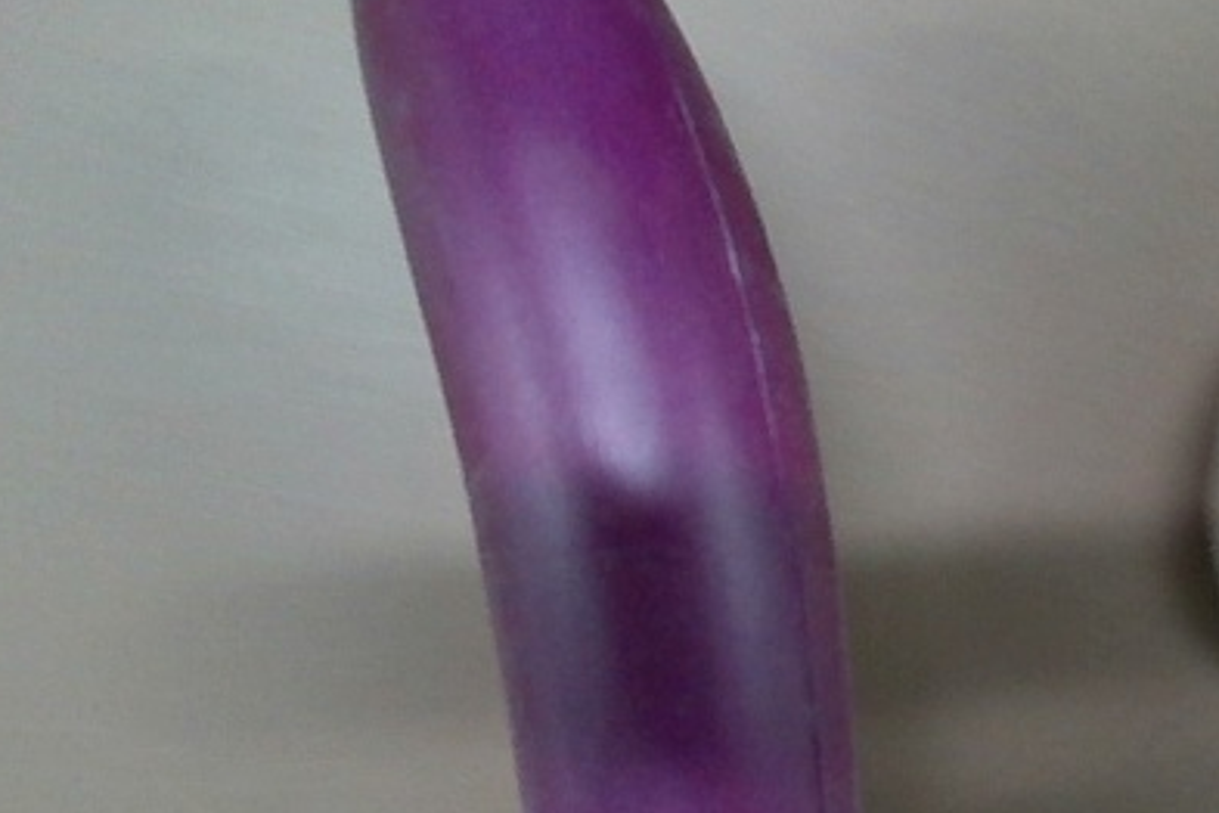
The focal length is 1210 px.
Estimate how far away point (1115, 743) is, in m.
0.222
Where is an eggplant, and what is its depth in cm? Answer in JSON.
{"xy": [603, 302], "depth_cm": 10.7}
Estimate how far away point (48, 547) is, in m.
0.202
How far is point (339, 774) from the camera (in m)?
0.211
